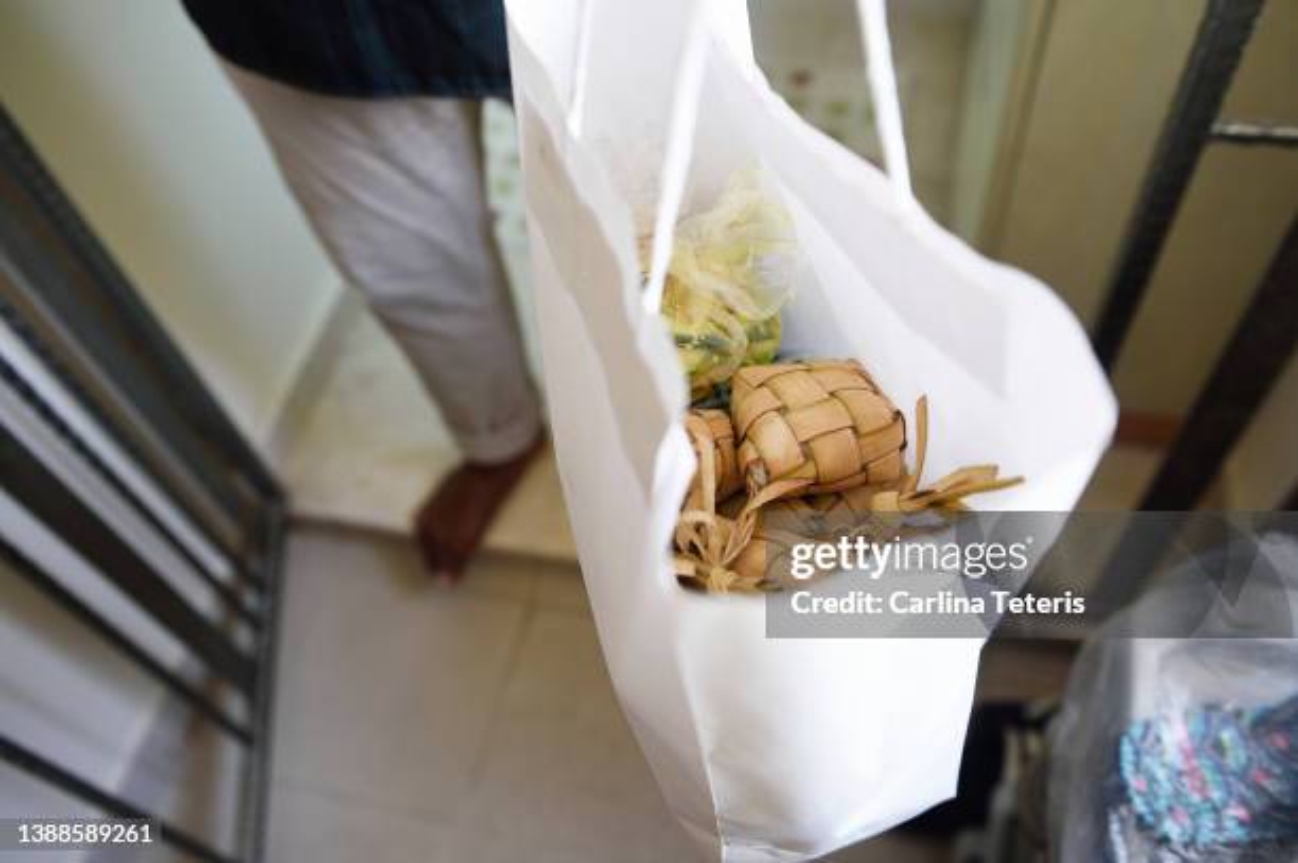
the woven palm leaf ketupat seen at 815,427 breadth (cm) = 7.0
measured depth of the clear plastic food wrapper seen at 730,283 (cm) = 61.4
